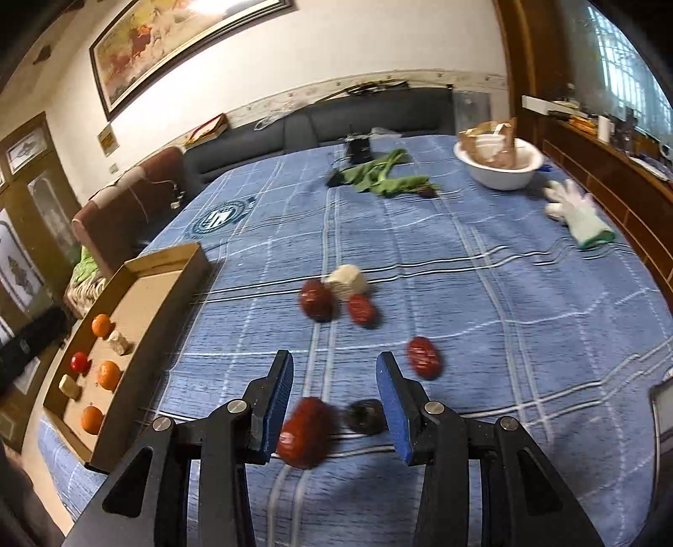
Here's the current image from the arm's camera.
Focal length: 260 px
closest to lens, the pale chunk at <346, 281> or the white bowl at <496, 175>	the pale chunk
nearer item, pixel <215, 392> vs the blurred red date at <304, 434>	the blurred red date at <304, 434>
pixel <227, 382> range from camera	19.5 cm
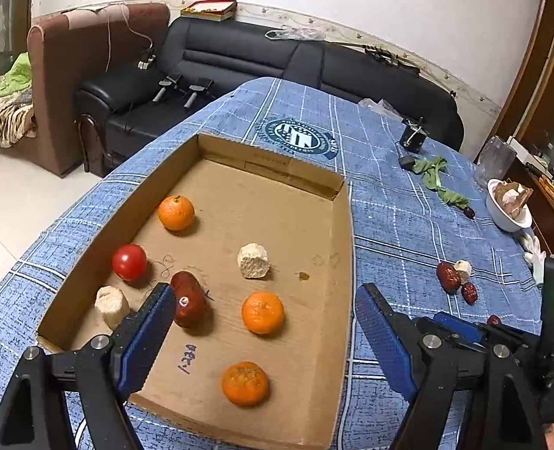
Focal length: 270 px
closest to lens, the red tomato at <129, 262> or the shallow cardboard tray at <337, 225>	the red tomato
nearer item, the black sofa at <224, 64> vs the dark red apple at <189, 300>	the dark red apple
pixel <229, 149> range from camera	33.3 cm
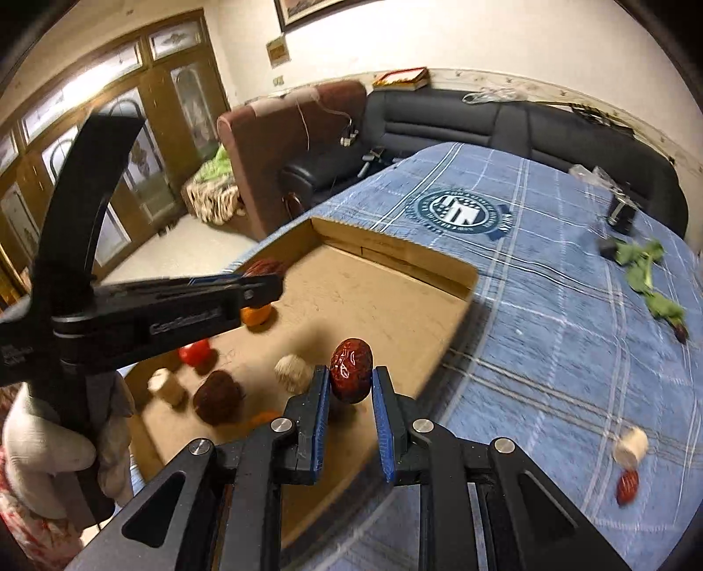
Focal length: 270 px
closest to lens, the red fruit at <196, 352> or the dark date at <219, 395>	the dark date
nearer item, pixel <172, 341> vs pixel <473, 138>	pixel <172, 341>
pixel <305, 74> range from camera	161.3 cm
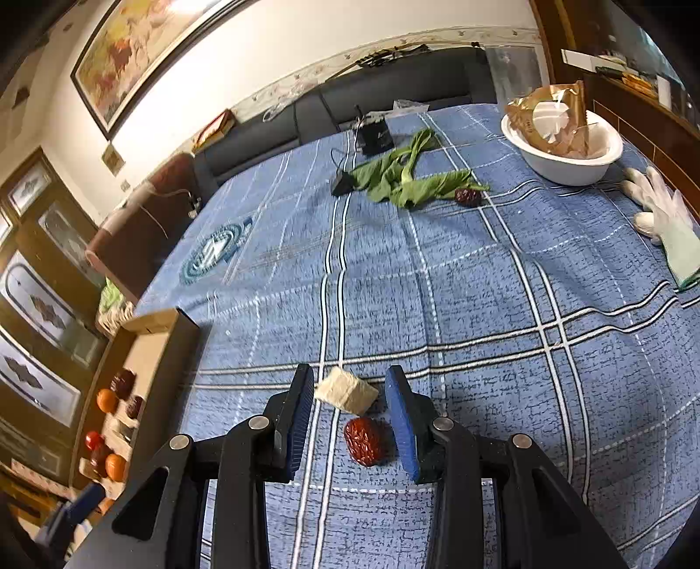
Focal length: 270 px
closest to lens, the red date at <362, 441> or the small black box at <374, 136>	the red date
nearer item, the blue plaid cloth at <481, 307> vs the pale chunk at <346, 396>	the pale chunk
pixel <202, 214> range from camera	53.6 cm
